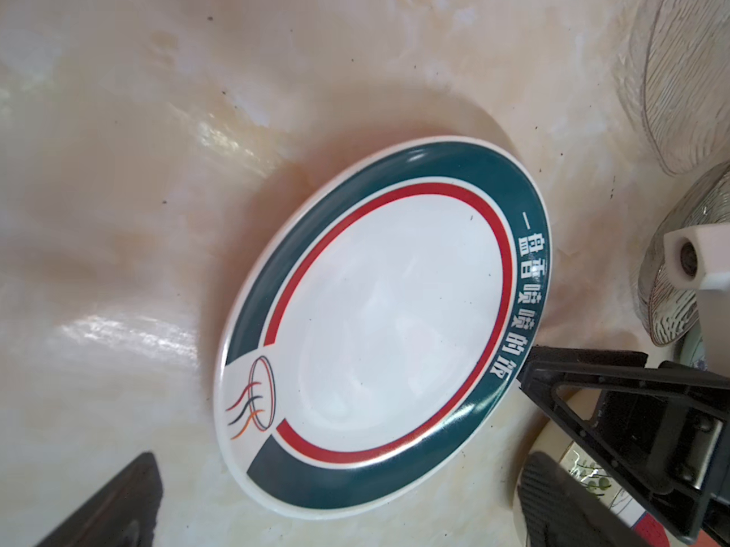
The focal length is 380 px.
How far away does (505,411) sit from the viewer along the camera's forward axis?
28.6 cm

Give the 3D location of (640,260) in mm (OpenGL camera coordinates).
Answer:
(215, 11, -311)

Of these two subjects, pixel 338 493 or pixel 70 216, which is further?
pixel 338 493

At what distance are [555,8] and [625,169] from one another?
0.404 feet

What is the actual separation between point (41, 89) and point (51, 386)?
8.6cm

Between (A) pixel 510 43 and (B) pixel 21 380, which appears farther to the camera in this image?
(A) pixel 510 43

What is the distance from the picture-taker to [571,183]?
226 mm

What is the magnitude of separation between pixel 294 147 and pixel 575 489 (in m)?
0.118

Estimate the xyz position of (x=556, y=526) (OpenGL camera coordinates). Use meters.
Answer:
(0.040, -0.050, -0.085)

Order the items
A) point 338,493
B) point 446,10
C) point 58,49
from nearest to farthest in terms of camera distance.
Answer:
point 58,49
point 446,10
point 338,493

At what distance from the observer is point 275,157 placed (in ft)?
0.425

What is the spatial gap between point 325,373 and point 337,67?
11.7 cm

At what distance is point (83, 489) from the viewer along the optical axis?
0.458 feet

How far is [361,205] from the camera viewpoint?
144 mm

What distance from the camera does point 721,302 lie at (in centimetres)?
20.7

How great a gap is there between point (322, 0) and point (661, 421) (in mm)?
216

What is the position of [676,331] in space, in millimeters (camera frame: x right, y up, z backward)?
(281, -48, -365)

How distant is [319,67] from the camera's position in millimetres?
126

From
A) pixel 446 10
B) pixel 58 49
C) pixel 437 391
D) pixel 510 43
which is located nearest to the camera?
pixel 58 49

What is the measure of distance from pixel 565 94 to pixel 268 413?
0.662 ft

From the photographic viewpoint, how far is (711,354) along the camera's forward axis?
219mm

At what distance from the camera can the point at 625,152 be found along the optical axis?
24.3 centimetres

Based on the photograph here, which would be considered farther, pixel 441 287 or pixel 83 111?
pixel 441 287
